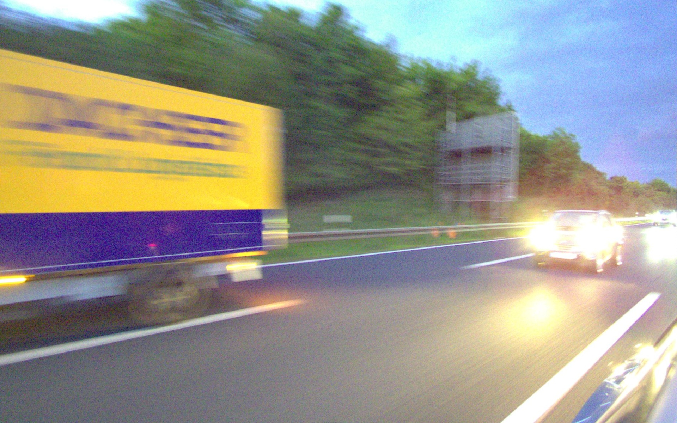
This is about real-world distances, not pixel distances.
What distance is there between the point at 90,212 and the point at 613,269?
10981 millimetres

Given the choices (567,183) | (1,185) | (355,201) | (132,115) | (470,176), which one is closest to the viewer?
(1,185)

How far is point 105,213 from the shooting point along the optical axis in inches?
155

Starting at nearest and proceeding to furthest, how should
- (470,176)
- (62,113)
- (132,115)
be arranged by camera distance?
(62,113) → (132,115) → (470,176)

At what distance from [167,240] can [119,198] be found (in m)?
0.72

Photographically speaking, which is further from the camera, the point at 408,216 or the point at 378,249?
the point at 408,216

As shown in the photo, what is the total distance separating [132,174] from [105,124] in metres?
0.59

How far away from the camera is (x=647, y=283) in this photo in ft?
23.1

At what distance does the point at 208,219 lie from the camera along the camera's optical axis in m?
4.73

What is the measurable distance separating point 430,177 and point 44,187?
90.0 ft

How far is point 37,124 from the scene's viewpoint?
3562mm

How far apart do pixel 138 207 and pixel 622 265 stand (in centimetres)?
1130

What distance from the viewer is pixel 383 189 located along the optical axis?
23.8 meters

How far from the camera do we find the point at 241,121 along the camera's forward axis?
5081 mm

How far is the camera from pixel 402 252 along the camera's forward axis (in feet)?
39.4

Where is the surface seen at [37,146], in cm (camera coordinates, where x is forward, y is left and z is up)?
(356, 301, 59)

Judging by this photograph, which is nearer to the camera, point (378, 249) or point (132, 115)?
point (132, 115)

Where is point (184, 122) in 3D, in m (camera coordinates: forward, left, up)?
(4.52, 1.92, 1.05)

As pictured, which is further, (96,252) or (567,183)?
(567,183)

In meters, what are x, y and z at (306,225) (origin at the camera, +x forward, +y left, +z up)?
(16.11, 1.26, -0.80)

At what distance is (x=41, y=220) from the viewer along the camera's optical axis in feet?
11.7

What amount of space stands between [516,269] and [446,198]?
2008 centimetres

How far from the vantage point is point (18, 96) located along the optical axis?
11.3ft
